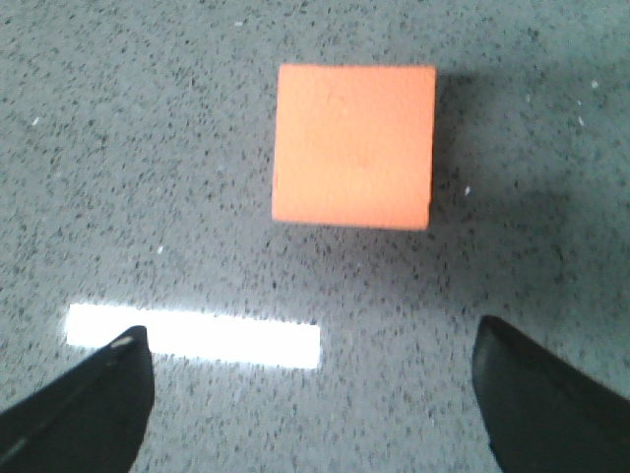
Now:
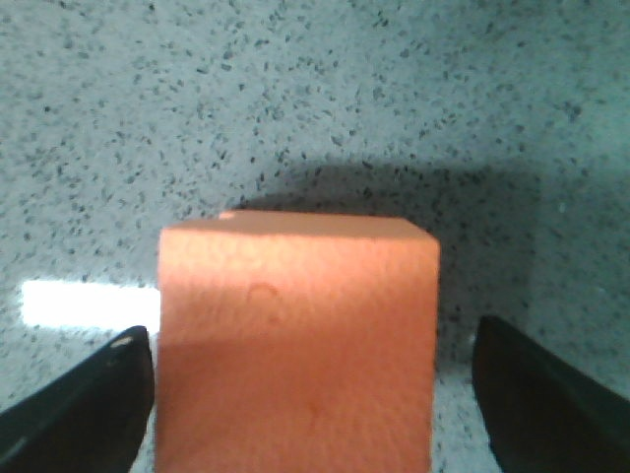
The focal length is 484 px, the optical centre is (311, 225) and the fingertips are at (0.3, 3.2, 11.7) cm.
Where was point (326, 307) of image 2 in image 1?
[371, 106]
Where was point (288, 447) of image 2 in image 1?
[349, 187]
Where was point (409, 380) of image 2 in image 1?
[417, 146]
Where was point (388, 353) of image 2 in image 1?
[405, 131]
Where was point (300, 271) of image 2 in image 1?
[357, 86]
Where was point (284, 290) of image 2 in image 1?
[347, 97]
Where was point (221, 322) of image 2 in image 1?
[312, 116]
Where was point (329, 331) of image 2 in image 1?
[371, 120]
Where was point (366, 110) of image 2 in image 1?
[395, 37]
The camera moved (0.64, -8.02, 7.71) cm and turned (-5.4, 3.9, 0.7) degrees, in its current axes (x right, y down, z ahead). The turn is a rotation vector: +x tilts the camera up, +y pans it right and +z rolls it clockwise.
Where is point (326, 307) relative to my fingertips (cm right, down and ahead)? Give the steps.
Match in image 1: (371, 106)
Lens distortion: small
Without the rotation = (371, 106) rotated by (5.4, -3.9, -0.7) degrees = (337, 57)
Disparity in y = 57 - 307 = -250 px
Pixels from centre = 57 - 225 = -168 px
Depth = (focal length * move down - pixels from centre * move ahead) / disparity = (484 * (-8.02) - (-168) * 7.71) / (-250) = (-3881.68 - (-1295.28)) / (-250) = -2586.4 / (-250) = 10.3 cm
Right of the camera = (x - centre x) * depth / focal length = (326 - 311) * 10.3 / 484 = 0.3 cm
Down from the camera = (y - centre y) * depth / focal length = (307 - 225) * 10.3 / 484 = 1.7 cm
Offset = (right, down, depth) - fingertips = (0.3, 1.7, 10.3) - (0.3, 3.2, 11.7) = (0.0, -1.5, -1.4) cm
Would closing now pinch that exact spot? no
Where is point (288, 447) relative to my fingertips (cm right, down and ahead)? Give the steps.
Match in image 1: (349, 187)
Lens distortion: small
Without the rotation = (349, 187) rotated by (5.4, -3.9, -0.7) degrees = (315, 141)
Disparity in y = 141 - 447 = -306 px
Pixels from centre = 141 - 225 = -84 px
Depth = (focal length * move down - pixels from centre * move ahead) / disparity = (484 * (-8.02) - (-84) * 7.71) / (-306) = (-3881.68 - (-647.64)) / (-306) = -3234.04 / (-306) = 10.6 cm
Right of the camera = (x - centre x) * depth / focal length = (288 - 311) * 10.6 / 484 = -0.5 cm
Down from the camera = (y - centre y) * depth / focal length = (447 - 225) * 10.6 / 484 = 4.9 cm
Offset = (right, down, depth) - fingertips = (-0.5, 4.9, 10.6) - (0.3, 3.2, 11.7) = (-0.8, 1.7, -1.1) cm
Would closing now pinch that exact spot? maybe
